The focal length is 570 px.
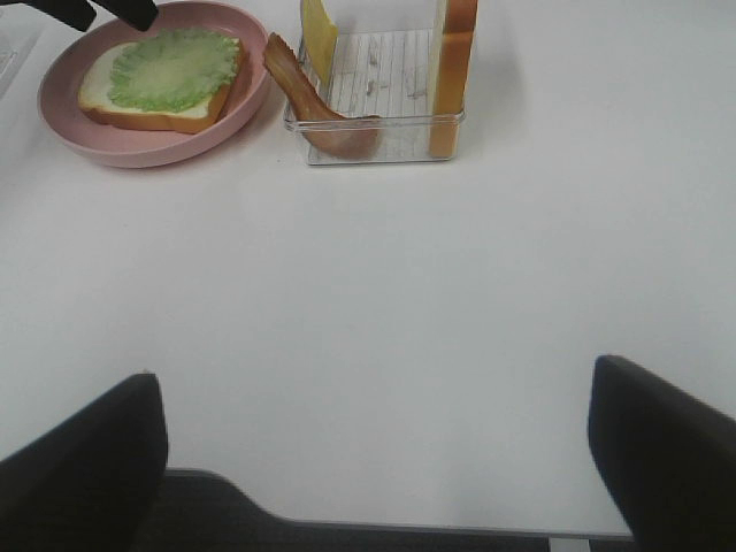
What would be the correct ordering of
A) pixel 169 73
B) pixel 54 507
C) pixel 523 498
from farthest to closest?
pixel 169 73, pixel 523 498, pixel 54 507

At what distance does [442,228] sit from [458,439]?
0.488 ft

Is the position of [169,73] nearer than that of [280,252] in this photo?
No

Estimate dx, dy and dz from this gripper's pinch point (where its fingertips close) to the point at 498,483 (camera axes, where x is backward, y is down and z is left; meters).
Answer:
(-0.190, 0.091, -0.069)

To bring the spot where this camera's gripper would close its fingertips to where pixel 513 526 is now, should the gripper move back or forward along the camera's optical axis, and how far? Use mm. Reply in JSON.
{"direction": "forward", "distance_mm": 179}

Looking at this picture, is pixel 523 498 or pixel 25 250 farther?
pixel 25 250

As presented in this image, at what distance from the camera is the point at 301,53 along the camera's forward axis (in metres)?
0.48

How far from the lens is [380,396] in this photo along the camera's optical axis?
13.53 inches

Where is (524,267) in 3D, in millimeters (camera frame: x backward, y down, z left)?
(-383, 8, -104)

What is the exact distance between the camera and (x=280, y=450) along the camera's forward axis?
333 mm

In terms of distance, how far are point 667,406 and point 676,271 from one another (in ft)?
1.02

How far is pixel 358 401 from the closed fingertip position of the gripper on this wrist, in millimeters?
230

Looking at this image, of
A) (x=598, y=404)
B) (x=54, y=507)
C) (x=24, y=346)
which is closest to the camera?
(x=54, y=507)

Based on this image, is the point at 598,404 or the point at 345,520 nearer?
the point at 598,404

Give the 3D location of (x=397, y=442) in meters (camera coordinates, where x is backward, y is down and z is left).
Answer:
(-0.328, 0.106, -0.016)

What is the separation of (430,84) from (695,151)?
199mm

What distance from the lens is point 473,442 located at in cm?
32.3

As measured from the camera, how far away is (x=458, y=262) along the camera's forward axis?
1.282ft

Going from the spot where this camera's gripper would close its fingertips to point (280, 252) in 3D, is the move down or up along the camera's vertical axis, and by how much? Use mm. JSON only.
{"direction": "up", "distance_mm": 33}

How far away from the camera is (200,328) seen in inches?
15.08

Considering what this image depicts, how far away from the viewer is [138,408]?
10.7 cm

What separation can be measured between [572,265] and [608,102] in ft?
0.53

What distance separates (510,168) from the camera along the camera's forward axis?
434 millimetres

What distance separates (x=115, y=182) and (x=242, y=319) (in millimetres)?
180

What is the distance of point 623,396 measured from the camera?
10.6 cm

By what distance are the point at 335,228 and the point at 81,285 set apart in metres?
0.18

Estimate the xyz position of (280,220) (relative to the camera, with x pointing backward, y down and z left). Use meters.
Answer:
(-0.429, -0.026, 0.066)
